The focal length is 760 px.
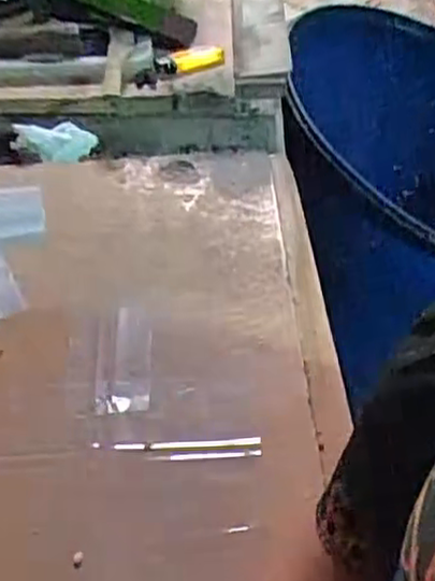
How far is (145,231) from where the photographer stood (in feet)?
2.303

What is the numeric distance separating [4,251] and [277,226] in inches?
9.67

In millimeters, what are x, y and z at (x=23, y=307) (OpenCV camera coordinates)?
(-161, 14, 626)

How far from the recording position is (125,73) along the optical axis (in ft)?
2.765

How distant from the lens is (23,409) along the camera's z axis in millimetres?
550

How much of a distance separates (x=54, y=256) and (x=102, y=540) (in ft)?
0.939

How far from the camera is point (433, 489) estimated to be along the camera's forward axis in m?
0.234

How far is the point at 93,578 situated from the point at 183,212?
1.215 feet

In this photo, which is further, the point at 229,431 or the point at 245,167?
the point at 245,167

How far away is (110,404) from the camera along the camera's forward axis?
547mm

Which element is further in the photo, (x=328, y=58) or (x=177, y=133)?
(x=328, y=58)

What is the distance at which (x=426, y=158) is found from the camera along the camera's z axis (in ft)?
4.625

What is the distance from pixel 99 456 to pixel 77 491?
2.9 cm

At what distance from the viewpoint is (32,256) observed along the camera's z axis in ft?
2.208

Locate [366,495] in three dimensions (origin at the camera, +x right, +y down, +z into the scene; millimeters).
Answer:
(67, 91, 329)

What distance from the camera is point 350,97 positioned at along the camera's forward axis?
4.209 ft

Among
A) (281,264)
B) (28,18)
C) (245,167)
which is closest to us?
(281,264)

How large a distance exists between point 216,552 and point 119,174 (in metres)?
0.421

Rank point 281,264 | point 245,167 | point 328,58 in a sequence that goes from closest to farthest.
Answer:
point 281,264, point 245,167, point 328,58

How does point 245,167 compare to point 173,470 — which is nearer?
point 173,470

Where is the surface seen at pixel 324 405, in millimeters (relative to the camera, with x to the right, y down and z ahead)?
(79, 84, 550)

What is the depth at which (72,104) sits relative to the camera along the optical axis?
2.766ft

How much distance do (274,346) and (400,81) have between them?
83.3cm
